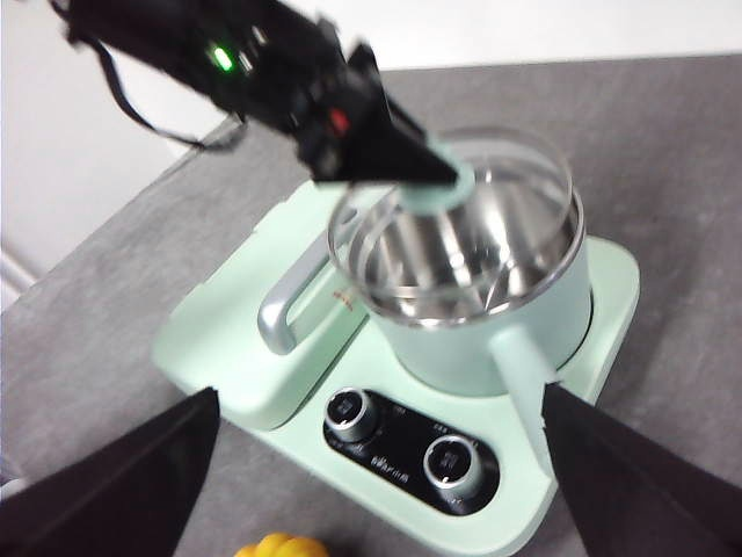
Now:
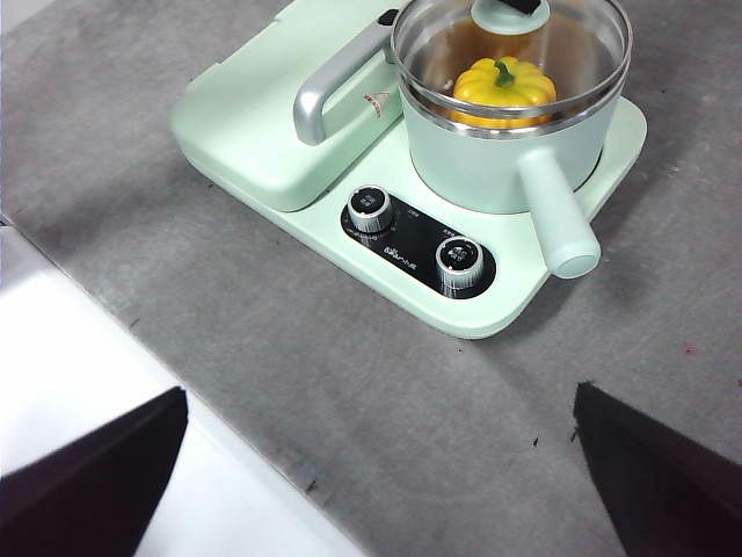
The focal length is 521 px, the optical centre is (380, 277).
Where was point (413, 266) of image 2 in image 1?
[404, 477]
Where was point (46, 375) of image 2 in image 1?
out of view
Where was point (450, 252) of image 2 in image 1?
[439, 458]
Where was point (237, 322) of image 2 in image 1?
out of view
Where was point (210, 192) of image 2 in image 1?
hidden
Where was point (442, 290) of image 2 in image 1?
[441, 505]
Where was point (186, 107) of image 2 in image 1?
[167, 335]
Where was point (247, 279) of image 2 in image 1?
[242, 508]
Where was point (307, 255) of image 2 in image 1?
[304, 469]
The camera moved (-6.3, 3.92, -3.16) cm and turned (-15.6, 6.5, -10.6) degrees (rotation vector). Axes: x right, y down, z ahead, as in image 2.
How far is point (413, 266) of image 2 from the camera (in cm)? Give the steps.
Match in image 1: (404, 477)
Lens distortion: small
With the camera's turn undone = (404, 477) rotated by (15.6, -6.5, 10.6) degrees = (323, 323)
Disparity in x = 323 - 413 = -90 px
Pixels from centre = 323 - 380 = -57 px
Depth = (focal length × move right - pixels from centre × move ahead) / disparity = (521 × (-6.3) - (-57) × (-3.16)) / (-90) = (-3282.3 - 180.12) / (-90) = -3462.42 / (-90) = 38.5 cm
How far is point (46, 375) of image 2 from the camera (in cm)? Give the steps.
Match in image 1: out of view, so can't triangulate
Depth ≈ 44.9 cm
